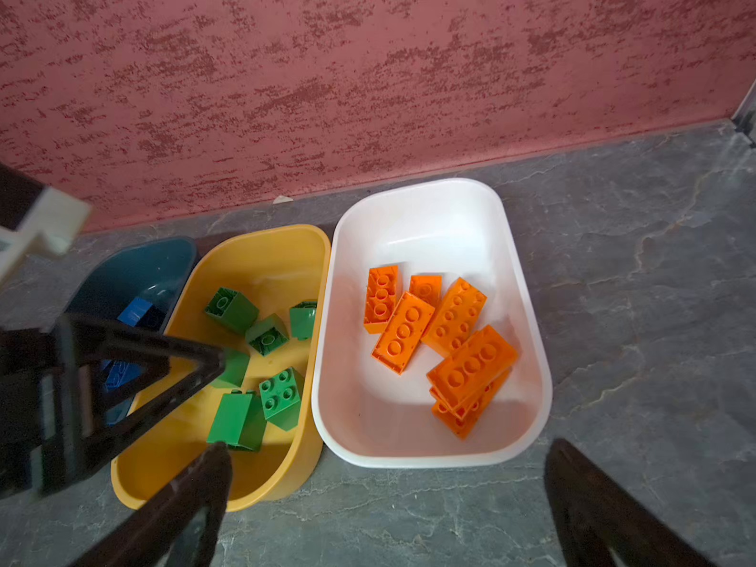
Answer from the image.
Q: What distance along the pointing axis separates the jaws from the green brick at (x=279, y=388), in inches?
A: 5.6 inches
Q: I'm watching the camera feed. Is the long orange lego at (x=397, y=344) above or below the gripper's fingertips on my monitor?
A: above
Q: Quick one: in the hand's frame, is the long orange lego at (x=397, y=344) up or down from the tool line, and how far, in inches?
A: down by 3.7 inches
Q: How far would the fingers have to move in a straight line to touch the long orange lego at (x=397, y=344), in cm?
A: 19.6 centimetres
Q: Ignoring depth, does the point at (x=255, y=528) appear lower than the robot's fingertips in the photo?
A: yes
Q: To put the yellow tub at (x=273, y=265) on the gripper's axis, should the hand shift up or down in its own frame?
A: down
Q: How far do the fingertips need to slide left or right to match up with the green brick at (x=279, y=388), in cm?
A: left by 8.5 centimetres
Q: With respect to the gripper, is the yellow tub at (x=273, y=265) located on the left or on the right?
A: left
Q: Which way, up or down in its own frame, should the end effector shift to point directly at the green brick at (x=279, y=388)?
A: down
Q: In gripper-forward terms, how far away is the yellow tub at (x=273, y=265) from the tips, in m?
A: 0.294 metres
